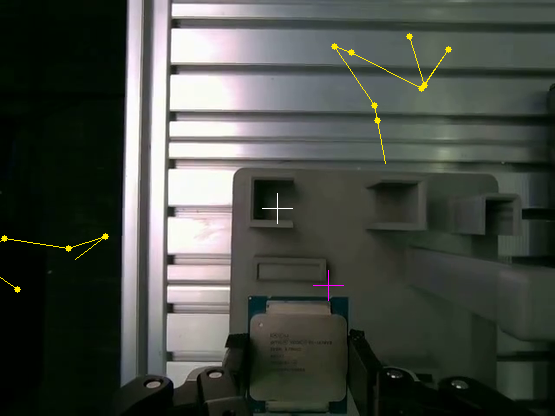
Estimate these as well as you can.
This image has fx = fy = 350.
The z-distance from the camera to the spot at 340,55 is 289 millimeters.
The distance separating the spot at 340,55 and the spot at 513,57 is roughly 147 millimeters.
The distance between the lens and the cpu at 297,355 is 148 millimeters.
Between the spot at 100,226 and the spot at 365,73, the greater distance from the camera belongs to the spot at 100,226.
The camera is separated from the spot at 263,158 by 287 millimeters.
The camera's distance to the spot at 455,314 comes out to 279 millimeters.
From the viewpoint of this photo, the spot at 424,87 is 289 millimeters away.
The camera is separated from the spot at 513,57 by 289 millimeters.
